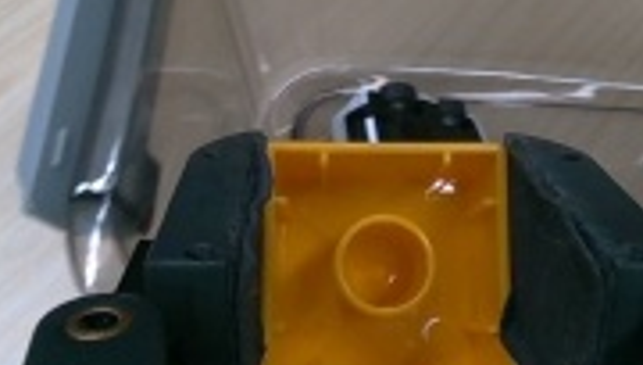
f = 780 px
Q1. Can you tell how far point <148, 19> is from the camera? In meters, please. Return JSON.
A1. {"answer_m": 0.181}

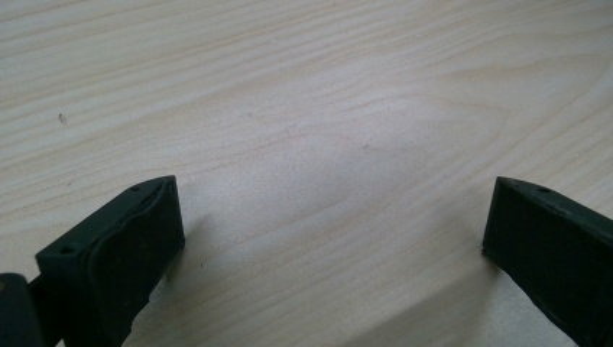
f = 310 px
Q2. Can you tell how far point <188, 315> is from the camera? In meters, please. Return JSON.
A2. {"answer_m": 0.088}

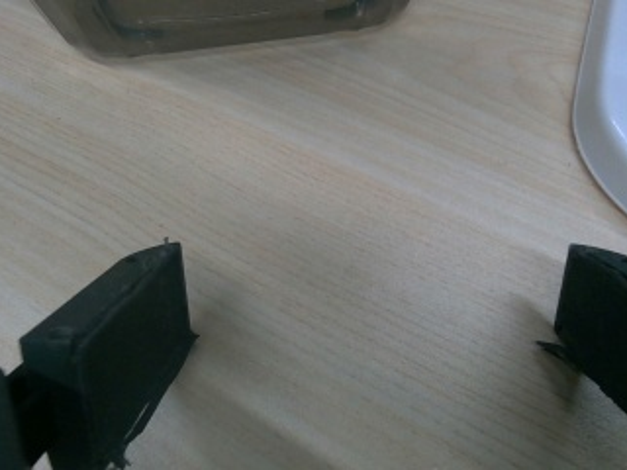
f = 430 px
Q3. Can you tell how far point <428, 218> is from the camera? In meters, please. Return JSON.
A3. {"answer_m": 0.113}

